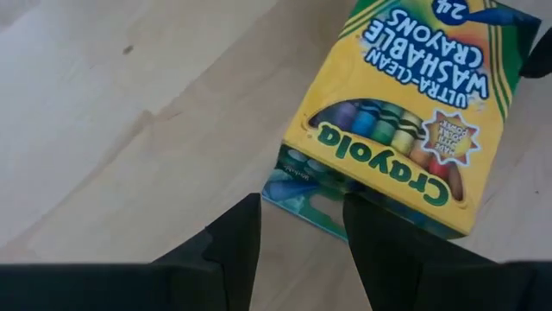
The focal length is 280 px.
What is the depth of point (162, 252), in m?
0.117
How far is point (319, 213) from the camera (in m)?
0.123
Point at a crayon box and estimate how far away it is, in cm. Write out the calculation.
Pixel: (392, 138)
Edges: (311, 84), (497, 145)
Span in the image = √((497 - 311)² + (145 - 84)²) = 196 px
Physical span ≈ 7.4 cm
Depth = focal length × physical span / span in the image = 280 × 7.4 / 196 = 10.6 cm
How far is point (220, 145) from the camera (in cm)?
12.9
